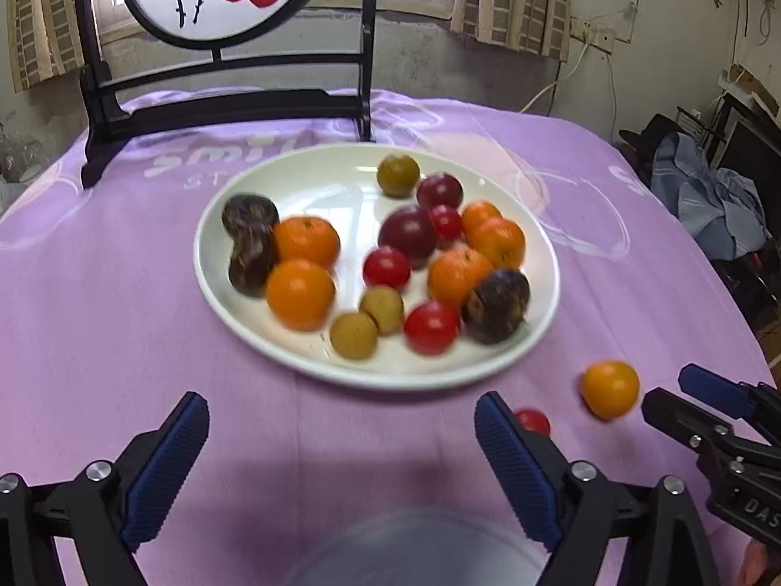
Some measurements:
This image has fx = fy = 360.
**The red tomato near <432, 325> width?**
About 1.1 inches, judging by the image.

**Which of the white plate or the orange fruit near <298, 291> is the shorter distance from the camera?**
I'd say the orange fruit.

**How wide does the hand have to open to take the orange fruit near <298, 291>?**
The orange fruit near <298, 291>: about 1.5 inches.

